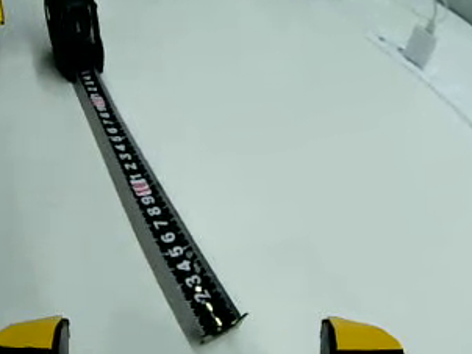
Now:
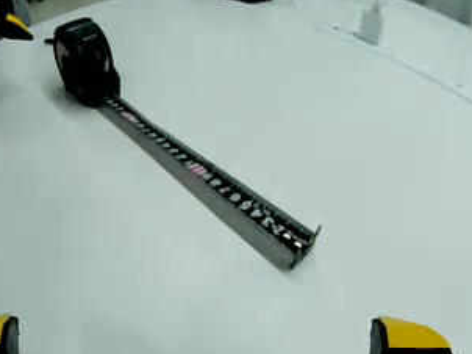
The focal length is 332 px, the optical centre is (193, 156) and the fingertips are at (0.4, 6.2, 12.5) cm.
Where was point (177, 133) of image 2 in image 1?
[140, 132]
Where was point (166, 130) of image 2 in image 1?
[129, 127]
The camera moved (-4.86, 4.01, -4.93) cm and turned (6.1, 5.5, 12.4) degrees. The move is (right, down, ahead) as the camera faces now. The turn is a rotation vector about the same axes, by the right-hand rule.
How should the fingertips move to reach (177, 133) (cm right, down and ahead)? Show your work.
Match in image 1: (140, 132)
Lens distortion: small
Corrected for the turn = (140, 132) rotated by (-6.1, -5.5, -12.4) degrees = (107, 183)
Disparity in x = 107 - 177 = -70 px
Pixels from centre = 107 - 193 = -86 px
Depth = (focal length * move right - pixels from centre * move ahead) / disparity = (332 * (-4.86) - (-86) * (-4.93)) / (-70) = (-1613.52 - 423.98) / (-70) = -2037.5 / (-70) = 29.1 cm
Right of the camera: about -1.5 cm
Down from the camera: about -1.9 cm
From the fingertips = (right, down, depth) - fingertips = (-1.5, -1.9, 29.1) - (0.4, 6.2, 12.5) = (-1.9, -8.1, 16.6) cm
Between the fingers? no
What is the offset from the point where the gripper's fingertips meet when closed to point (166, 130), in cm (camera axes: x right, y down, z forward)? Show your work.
Match in image 1: (129, 127)
Lens distortion: small
Corrected for the turn = (129, 127) rotated by (-6.1, -5.5, -12.4) degrees = (95, 180)
Disparity in x = 95 - 166 = -71 px
Pixels from centre = 95 - 193 = -98 px
Depth = (focal length * move right - pixels from centre * move ahead) / disparity = (332 * (-4.86) - (-98) * (-4.93)) / (-71) = (-1613.52 - 483.14) / (-71) = -2096.66 / (-71) = 29.5 cm
Right of the camera = (x - centre x) * depth / focal length = (166 - 193) * 29.5 / 332 = -2.4 cm
Down from the camera = (y - centre y) * depth / focal length = (130 - 156) * 29.5 / 332 = -2.3 cm
From the fingertips = (right, down, depth) - fingertips = (-2.4, -2.3, 29.5) - (0.4, 6.2, 12.5) = (-2.8, -8.5, 17.0) cm
Between the fingers? no
